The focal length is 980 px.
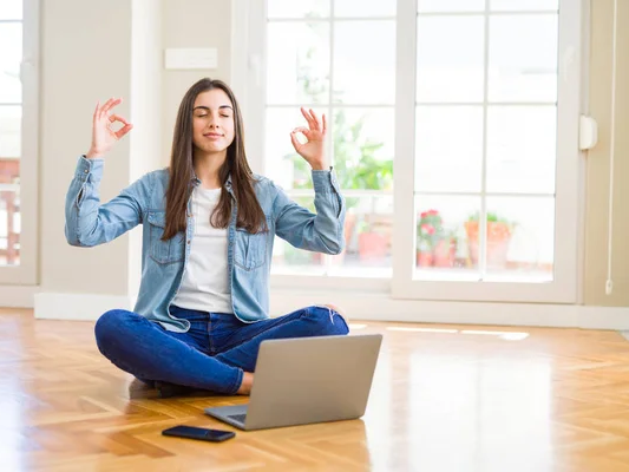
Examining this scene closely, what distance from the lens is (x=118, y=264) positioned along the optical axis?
15.5ft

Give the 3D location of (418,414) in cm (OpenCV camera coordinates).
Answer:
(27, 47, 259)

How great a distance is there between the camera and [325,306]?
2830 mm

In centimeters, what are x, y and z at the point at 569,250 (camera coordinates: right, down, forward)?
(123, 7, 473)

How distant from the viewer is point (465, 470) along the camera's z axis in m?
2.01

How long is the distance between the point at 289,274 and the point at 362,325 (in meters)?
0.60

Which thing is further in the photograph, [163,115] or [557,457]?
[163,115]

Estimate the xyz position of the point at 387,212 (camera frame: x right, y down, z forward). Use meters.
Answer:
(0.38, -0.12, 5.05)

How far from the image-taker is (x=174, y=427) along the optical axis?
2290mm

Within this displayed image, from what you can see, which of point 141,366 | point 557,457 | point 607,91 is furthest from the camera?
point 607,91

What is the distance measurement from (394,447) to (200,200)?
1.04 m

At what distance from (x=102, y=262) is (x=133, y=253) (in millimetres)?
158

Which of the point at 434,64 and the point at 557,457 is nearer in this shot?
the point at 557,457

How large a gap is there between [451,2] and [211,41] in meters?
1.21

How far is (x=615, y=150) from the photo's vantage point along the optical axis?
4.65 metres

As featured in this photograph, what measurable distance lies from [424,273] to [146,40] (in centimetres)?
179

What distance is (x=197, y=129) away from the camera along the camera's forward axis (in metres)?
2.88

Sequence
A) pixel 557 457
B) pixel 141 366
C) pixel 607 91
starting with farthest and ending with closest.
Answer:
1. pixel 607 91
2. pixel 141 366
3. pixel 557 457

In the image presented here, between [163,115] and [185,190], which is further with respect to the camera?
[163,115]

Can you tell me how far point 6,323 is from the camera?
446 cm

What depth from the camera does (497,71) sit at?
482 cm

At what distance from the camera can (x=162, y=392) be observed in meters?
2.73

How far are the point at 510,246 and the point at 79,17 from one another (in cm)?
238
